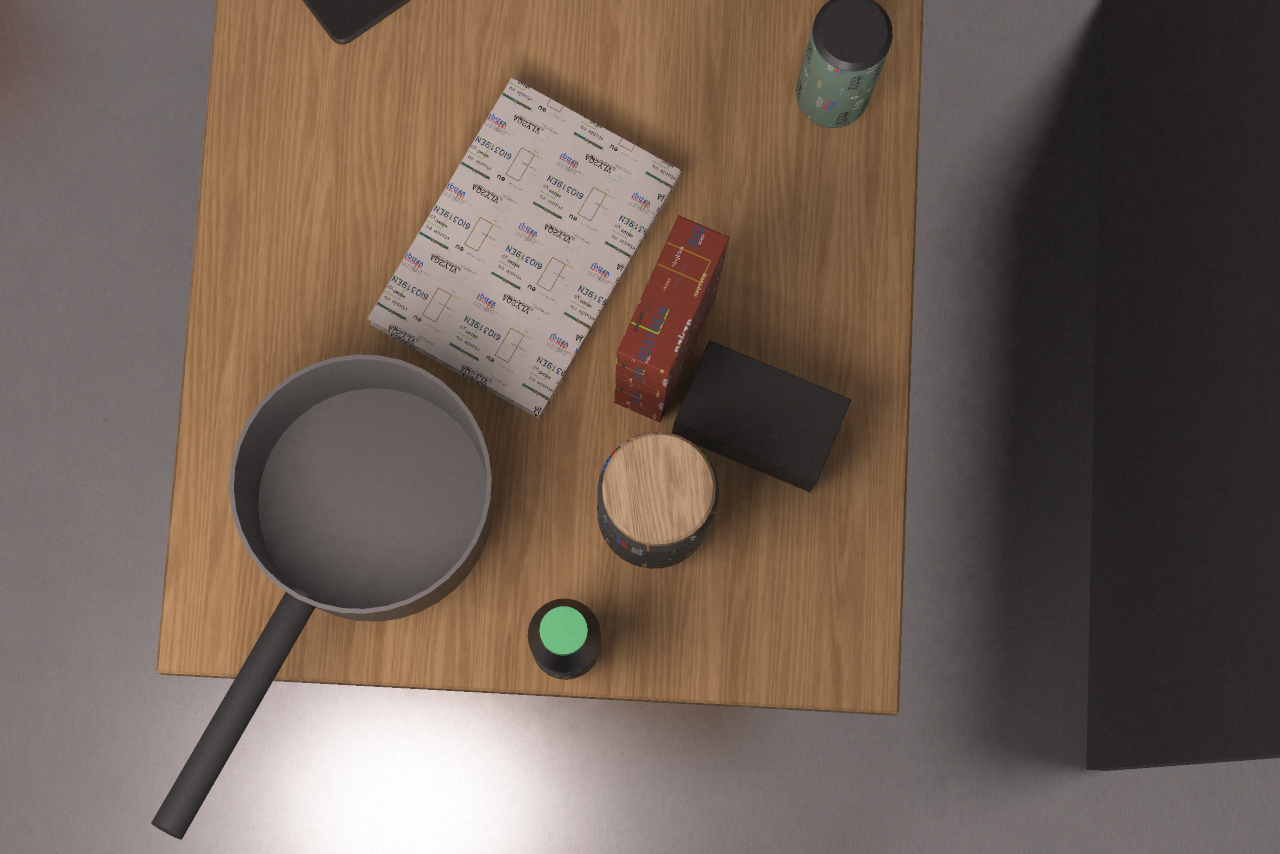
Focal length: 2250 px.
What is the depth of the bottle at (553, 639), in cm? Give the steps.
Actual span ≈ 4.6 cm
Edge pixels: (528, 639), (600, 639)
Apparent span = 600 − 528 = 72 px
Distance from the camera = focal length × actual span ÷ apparent span = 2250 × 4.6 ÷ 72 = 143.8 cm
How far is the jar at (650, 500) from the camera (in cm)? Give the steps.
Actual span ≈ 7.6 cm
Edge pixels: (597, 500), (717, 500)
Apparent span = 717 − 597 = 120 px
Distance from the camera = focal length × actual span ÷ apparent span = 2250 × 7.6 ÷ 120 = 142.5 cm
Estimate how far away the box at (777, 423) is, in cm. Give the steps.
Actual span ≈ 10.4 cm
Edge pixels: (689, 387), (831, 446)
Apparent span = √((831 − 689)² + (446 − 387)²) = 154 px
Distance from the camera = focal length × actual span ÷ apparent span = 2250 × 10.4 ÷ 154 = 151.9 cm
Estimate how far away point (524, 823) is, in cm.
222.6
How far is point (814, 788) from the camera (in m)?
2.238
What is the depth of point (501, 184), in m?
1.577
